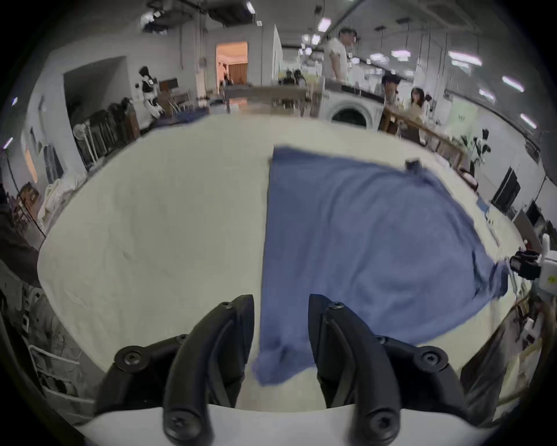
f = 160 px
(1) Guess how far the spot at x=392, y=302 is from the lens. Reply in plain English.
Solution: From the viewpoint of this photo, the spot at x=392, y=302 is 168 millimeters away.
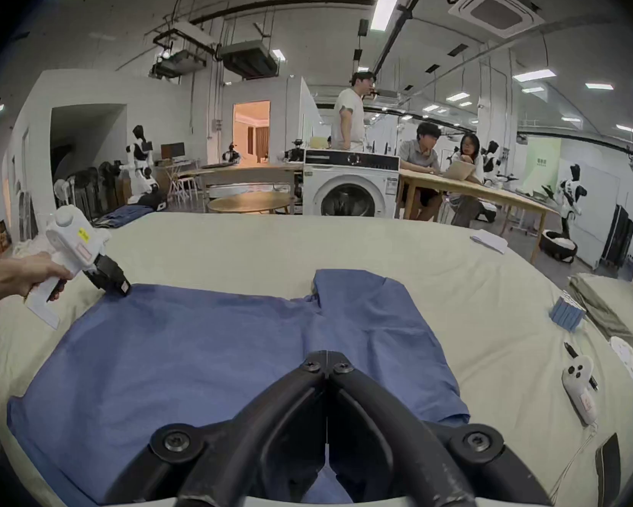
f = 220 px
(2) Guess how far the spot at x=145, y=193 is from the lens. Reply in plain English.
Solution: From the viewpoint of this photo, the spot at x=145, y=193 is 2806 millimeters away.
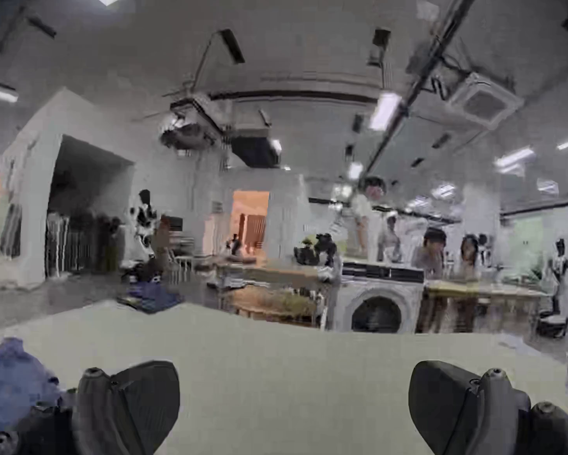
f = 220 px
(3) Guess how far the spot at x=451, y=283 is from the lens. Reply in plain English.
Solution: From the viewpoint of this photo, the spot at x=451, y=283 is 1512 millimeters away.
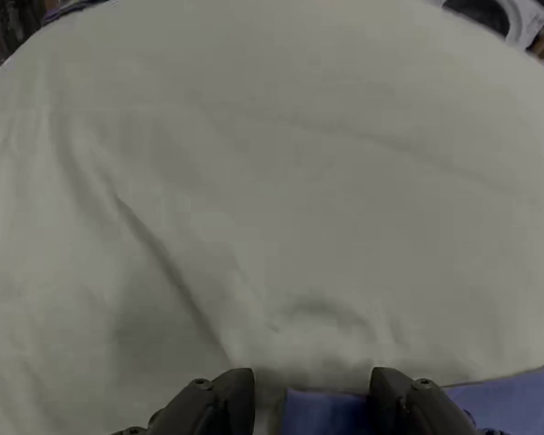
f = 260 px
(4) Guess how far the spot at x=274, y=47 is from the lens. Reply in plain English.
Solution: From the viewpoint of this photo, the spot at x=274, y=47 is 202 millimeters away.
